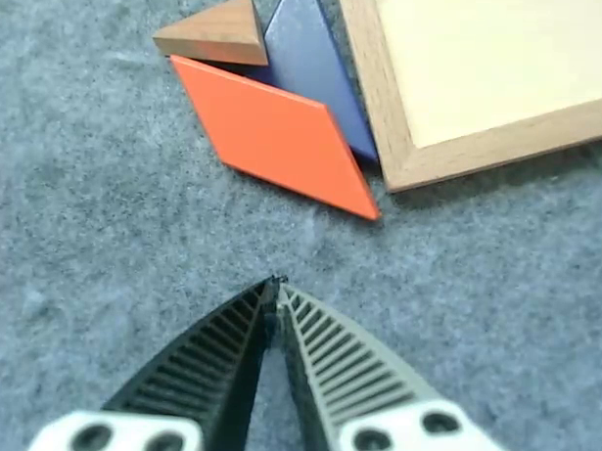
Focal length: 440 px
depth from camera for the purple triangle @ (313,65)
I need it in centimetres. 12.5
If I'm looking through this camera, how far away is the point at (443,147) in centimetres? 11.8
Estimate the distance that separates the point at (526,425) and the point at (65,389). I need it in centimetres. 13.6
